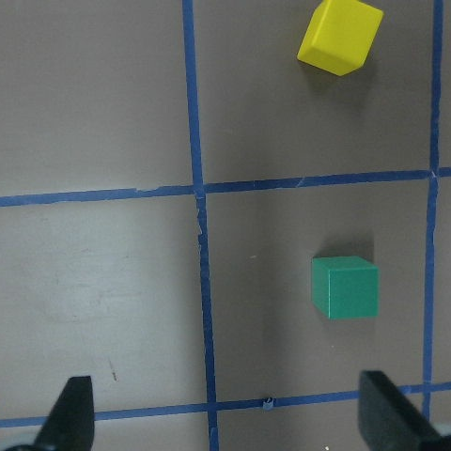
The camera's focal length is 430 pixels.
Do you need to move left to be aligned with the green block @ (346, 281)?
No.
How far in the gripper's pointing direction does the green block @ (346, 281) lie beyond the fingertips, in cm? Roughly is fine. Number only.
25
